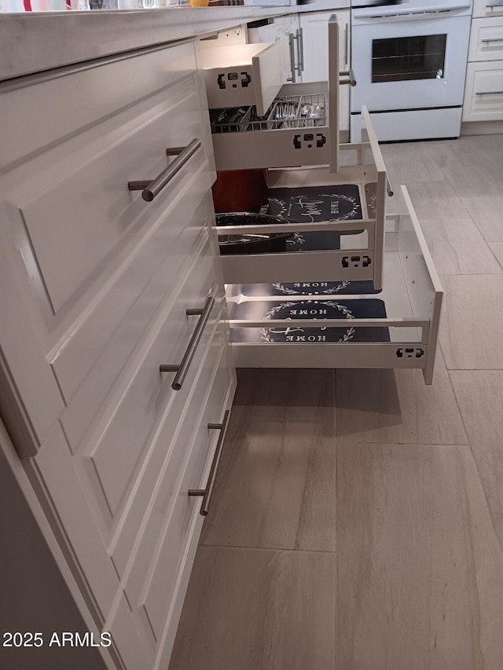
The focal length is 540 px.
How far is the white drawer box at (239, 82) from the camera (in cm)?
103.0
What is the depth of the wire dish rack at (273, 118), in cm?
150.5
